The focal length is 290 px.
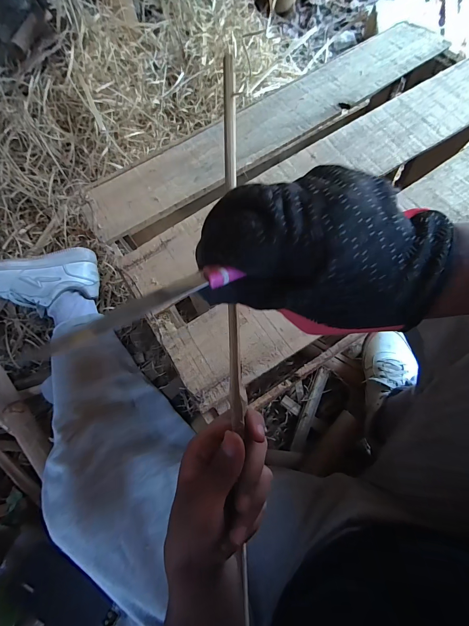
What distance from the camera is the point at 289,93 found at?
17.20 inches

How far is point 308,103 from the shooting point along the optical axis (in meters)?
0.43

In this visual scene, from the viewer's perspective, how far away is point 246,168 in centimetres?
40.0

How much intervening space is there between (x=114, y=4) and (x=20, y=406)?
98.8cm

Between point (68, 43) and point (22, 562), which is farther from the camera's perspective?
point (68, 43)

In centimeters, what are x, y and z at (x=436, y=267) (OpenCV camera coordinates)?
(10.9, -2.4, 15.8)

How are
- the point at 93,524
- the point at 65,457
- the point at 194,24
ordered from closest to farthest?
1. the point at 93,524
2. the point at 65,457
3. the point at 194,24

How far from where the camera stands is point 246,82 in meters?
0.74

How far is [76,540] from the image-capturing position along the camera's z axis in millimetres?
414

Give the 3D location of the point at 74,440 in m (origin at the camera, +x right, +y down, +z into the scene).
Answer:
(-0.260, 0.208, 0.479)

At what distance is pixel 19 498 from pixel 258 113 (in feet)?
2.65

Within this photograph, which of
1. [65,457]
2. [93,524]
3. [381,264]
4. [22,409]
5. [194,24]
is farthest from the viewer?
[194,24]

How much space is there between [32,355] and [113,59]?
75.3cm

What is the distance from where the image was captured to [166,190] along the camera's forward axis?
0.39m

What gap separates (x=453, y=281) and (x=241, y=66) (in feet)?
2.81

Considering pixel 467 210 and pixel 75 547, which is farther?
pixel 75 547

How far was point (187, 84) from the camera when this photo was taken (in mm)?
756

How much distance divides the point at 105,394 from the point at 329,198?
20.98 inches

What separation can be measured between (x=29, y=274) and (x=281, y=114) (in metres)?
0.61

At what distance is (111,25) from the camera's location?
0.76m

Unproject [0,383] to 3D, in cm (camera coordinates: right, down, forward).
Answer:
(-47.8, 14.3, 60.2)

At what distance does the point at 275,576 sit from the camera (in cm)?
38.6
